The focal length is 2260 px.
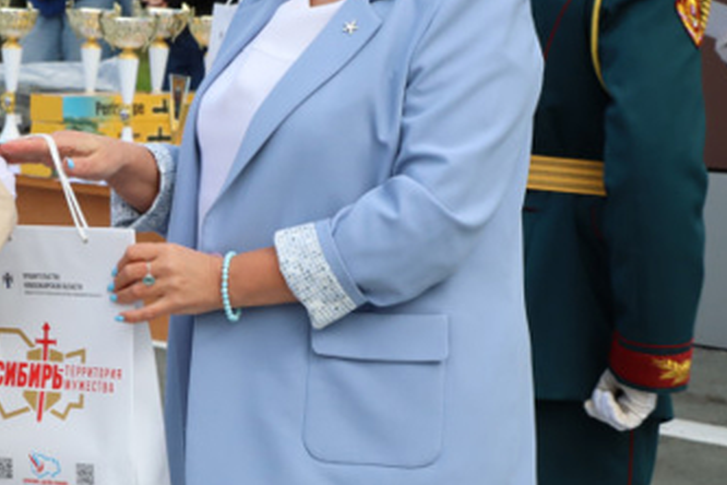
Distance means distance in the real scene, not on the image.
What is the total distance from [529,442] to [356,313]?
12.7 inches

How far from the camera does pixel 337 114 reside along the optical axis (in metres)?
2.88

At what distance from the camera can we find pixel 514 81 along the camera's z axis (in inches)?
114

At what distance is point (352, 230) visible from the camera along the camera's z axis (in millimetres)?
2808

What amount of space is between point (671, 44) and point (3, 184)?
1.18m

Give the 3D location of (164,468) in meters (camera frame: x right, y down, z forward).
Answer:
(-0.28, 0.31, 3.15)

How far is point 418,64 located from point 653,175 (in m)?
0.91

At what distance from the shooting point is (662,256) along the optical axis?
371 cm

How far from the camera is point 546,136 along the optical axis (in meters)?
3.90

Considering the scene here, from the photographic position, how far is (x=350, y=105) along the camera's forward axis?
2.88 meters

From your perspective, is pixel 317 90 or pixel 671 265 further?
pixel 671 265

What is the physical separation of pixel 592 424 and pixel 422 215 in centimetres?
120

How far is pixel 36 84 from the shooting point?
20.9 ft

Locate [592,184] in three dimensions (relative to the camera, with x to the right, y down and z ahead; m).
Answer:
(0.39, -0.10, 3.86)

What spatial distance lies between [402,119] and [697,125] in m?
1.00

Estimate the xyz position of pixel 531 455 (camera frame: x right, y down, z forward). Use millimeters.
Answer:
(223, 283, 3052)

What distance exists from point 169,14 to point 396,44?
11.5 ft

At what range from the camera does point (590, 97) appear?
151 inches

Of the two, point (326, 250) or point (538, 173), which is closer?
point (326, 250)

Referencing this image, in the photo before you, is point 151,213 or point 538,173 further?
point 538,173

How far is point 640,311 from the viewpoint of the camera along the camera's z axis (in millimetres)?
3726
